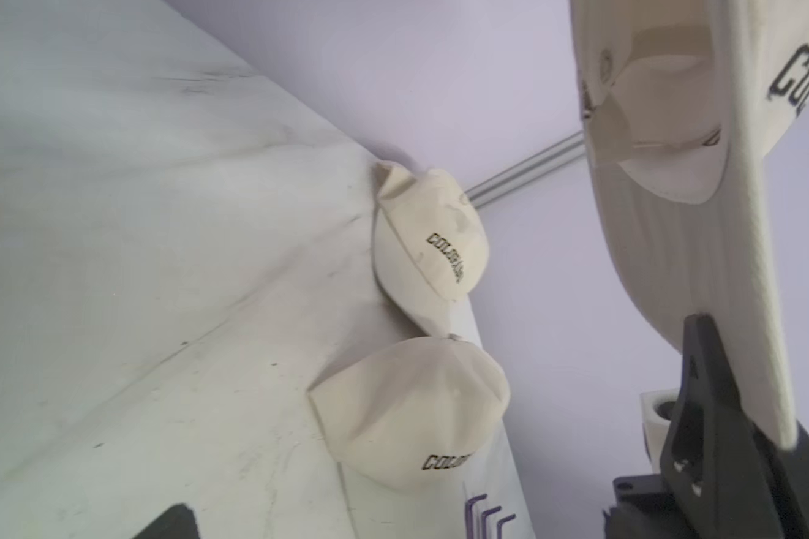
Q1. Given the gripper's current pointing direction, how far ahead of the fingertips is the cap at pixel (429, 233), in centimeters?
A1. 41.4 cm

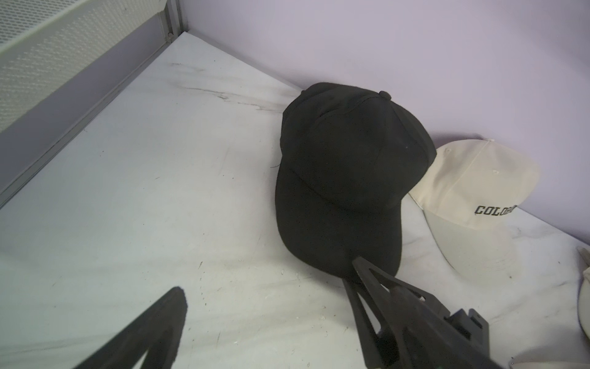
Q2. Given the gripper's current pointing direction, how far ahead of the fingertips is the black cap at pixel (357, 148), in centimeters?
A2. 15.5 cm

